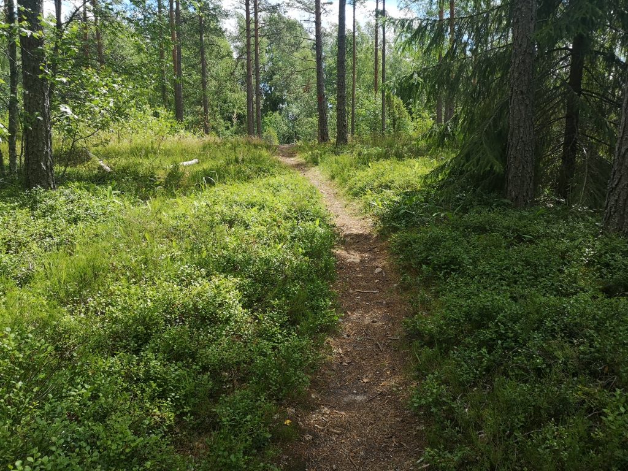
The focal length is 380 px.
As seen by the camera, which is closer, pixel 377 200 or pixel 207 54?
pixel 377 200

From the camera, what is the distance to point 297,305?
5.10 metres

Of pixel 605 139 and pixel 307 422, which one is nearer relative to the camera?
pixel 307 422

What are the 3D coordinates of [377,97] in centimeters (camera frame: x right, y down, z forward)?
(495, -1073, 2950)

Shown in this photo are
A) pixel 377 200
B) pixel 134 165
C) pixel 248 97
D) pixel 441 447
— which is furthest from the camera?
pixel 248 97

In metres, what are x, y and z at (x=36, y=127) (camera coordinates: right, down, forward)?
(-6.10, -2.37, 8.32)

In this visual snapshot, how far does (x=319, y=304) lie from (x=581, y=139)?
658 cm

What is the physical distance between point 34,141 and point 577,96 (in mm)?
11385

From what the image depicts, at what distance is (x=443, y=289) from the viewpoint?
206 inches

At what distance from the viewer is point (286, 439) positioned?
132 inches

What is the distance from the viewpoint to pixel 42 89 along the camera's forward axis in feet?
26.8

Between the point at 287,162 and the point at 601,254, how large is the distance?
44.4 ft

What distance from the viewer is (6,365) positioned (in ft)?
10.6

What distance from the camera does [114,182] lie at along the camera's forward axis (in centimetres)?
969

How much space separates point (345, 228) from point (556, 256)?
14.9ft

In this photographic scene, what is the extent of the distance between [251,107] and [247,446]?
24180 millimetres

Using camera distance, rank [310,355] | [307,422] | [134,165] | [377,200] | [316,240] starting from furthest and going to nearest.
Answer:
[134,165], [377,200], [316,240], [310,355], [307,422]

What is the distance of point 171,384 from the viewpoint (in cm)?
351

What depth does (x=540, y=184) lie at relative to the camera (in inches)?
322

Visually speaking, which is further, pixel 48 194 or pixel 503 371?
pixel 48 194

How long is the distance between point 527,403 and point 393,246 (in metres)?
4.18

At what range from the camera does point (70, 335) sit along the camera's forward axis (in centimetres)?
387

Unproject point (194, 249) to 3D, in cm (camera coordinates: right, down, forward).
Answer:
(-195, 23, 617)
